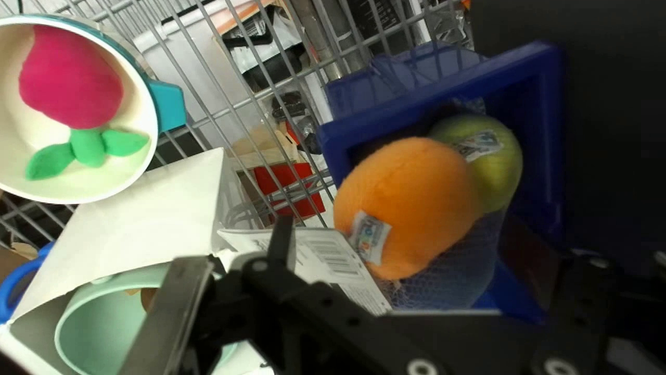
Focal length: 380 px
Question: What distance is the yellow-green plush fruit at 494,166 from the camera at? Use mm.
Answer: 186 mm

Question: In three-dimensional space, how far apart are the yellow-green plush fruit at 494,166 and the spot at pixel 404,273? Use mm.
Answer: 68 mm

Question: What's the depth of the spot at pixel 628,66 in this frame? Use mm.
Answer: 171 mm

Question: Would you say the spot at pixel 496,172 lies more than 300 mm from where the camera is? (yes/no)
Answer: no

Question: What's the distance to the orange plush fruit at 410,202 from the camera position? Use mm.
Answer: 167 mm

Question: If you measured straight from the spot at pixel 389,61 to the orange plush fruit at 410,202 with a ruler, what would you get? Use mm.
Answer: 176 mm

